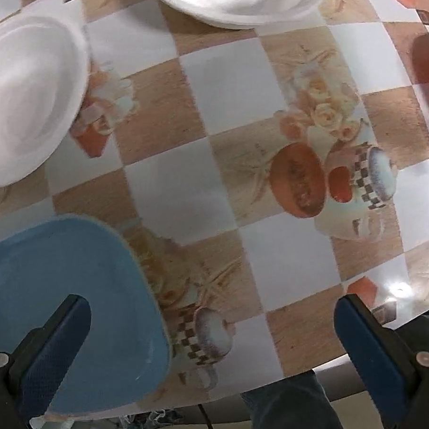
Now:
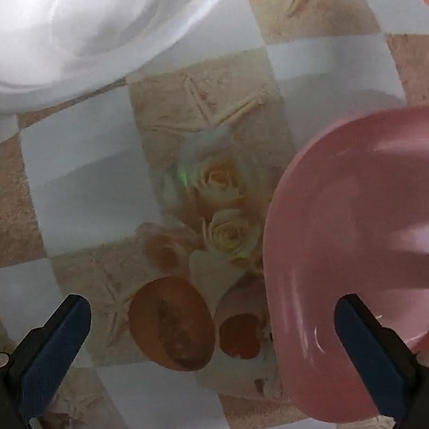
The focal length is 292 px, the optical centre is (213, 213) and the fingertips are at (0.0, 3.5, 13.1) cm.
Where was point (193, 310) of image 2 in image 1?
[311, 166]
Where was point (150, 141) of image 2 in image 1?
[276, 66]
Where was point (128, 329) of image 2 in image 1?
[269, 185]
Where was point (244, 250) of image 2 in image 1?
[335, 126]
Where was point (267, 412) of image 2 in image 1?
[363, 254]
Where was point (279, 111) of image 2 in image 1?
[341, 57]
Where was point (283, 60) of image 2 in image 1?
[337, 33]
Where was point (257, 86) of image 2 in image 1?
[328, 44]
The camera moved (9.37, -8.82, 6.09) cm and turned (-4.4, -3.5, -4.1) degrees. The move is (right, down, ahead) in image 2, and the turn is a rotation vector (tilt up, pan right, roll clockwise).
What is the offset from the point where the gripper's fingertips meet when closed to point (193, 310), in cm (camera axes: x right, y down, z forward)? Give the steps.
Same point in image 1: (311, 166)
Lens distortion: small
With the camera's turn undone = (311, 166) rotated by (4.4, 3.5, 4.1) degrees = (337, 149)
Shift in y = 149 - 310 = -161 px
Pixels from centre = 149 - 213 = -64 px
Depth = (focal length * move down - pixels from centre * move ahead) / shift = (292 * (-8.82) - (-64) * 6.09) / (-161) = (-2575.44 - (-389.76)) / (-161) = -2185.68 / (-161) = 13.6 cm
Right of the camera: about -1.0 cm
Down from the camera: about 4.7 cm
From the fingertips = (right, down, depth) - fingertips = (-1.0, 4.7, 13.6) - (0.0, 3.5, 13.1) = (-1.0, 1.2, 0.5) cm
If I closed now, would that point be between the fingertips? maybe
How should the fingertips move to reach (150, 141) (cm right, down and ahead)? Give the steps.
Same point in image 1: (276, 66)
Lens distortion: too large to triangulate
Estimated depth: about 12.0 cm
Right of the camera: about -2.7 cm
Down from the camera: about -3.1 cm
From the fingertips = (right, down, depth) - fingertips = (-2.7, -3.1, 12.0) - (0.0, 3.5, 13.1) = (-2.7, -6.6, -1.1) cm
If I closed now, would that point be between the fingertips? no
